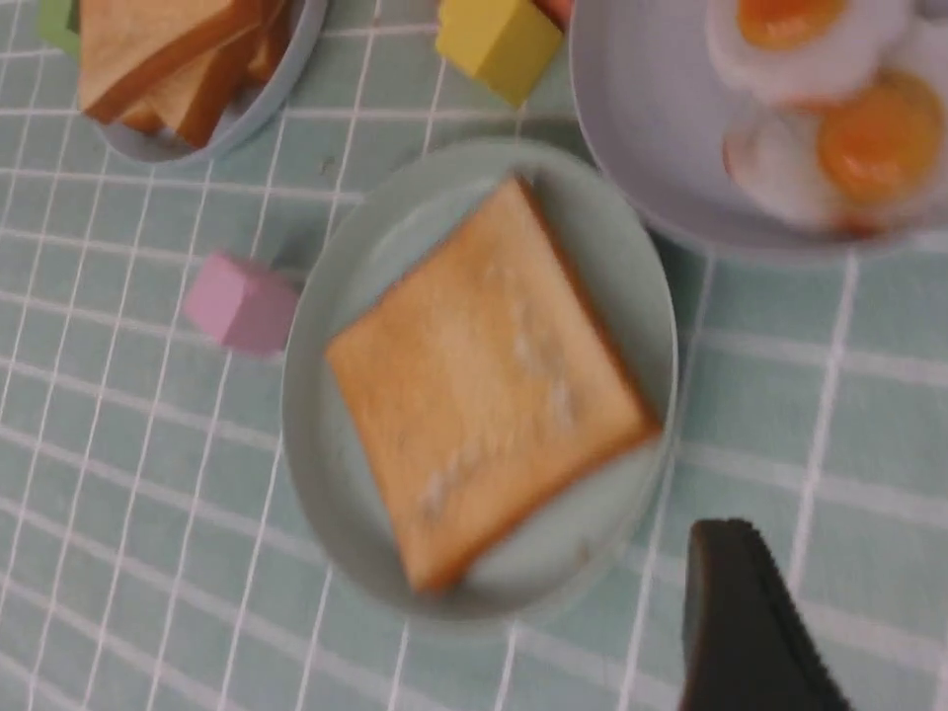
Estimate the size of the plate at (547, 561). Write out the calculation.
Physical span ≈ 19.5 cm
Opposite edges: (458, 629), (501, 141)
Span in pixels = √((501 - 458)² + (629 - 141)²) = 490 px
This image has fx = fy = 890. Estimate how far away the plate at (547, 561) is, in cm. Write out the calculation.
Distance from the camera = focal length × physical span / span in pixels = 890 × 19.5 / 490 = 35.4 cm
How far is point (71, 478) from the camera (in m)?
0.52
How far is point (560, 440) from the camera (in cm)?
32.7
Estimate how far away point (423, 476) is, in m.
0.36
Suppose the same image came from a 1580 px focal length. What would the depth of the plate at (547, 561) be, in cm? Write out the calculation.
Distance from the camera = focal length × physical span / span in pixels = 1580 × 19.5 / 490 = 62.9 cm
